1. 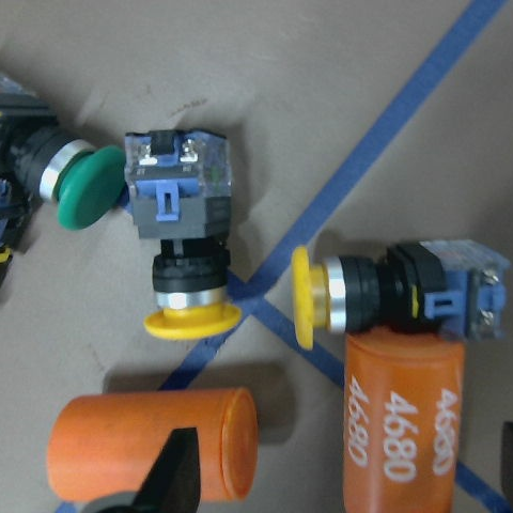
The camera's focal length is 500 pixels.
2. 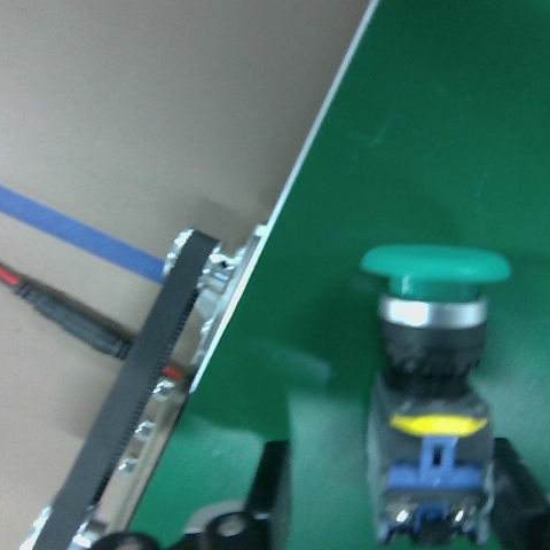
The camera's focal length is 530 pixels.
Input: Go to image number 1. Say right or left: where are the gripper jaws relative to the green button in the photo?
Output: right
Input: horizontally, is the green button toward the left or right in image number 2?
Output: right
